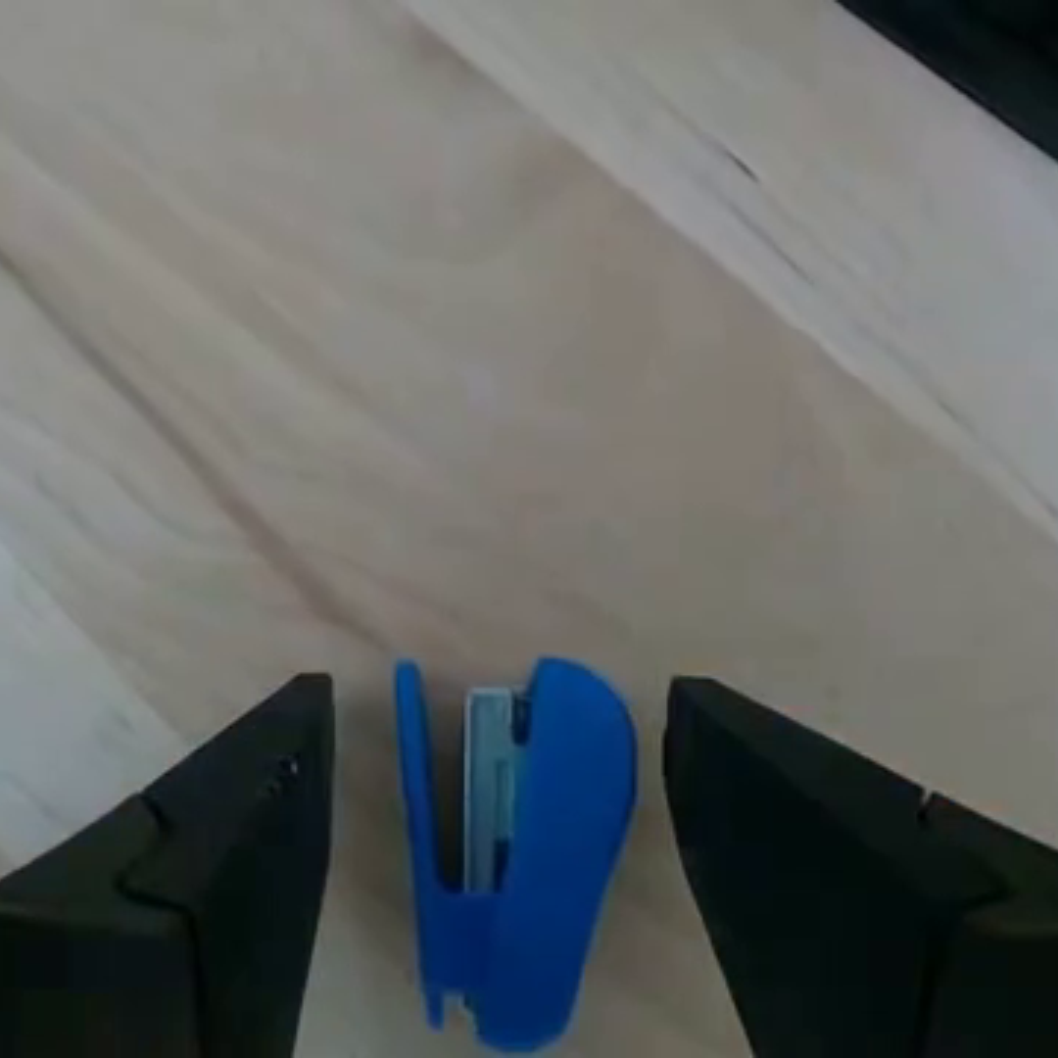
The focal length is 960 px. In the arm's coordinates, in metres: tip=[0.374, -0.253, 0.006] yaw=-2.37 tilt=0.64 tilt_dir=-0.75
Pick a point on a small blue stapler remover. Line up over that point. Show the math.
Small blue stapler remover: at (501, 839)
Spot straight below the gripper: (493, 705)
Gap right in the image ≈ 0.000 m
Gap up in the image ≈ -0.016 m
Image right, in the arm's axes = (cos(yaw), sin(yaw)) = (cos(-2.37), sin(-2.37)) = (-0.717, -0.697)
Image up, in the arm's axes = (-sin(yaw), cos(yaw)) = (0.697, -0.717)
Move = gap right × image right + gap up × image up = 0.000 × (-0.717, -0.697) + (-0.016) × (0.697, -0.717) = (-0.011, 0.011) m
Goal = tip + move = (0.374, -0.253) + (-0.011, 0.011) = (0.363, -0.242) m
Distance to move = √((-0.011)² + 0.011²) = 0.016 m
Lined up already (within 0.02 m)? 0.016 < 0.02, so yes
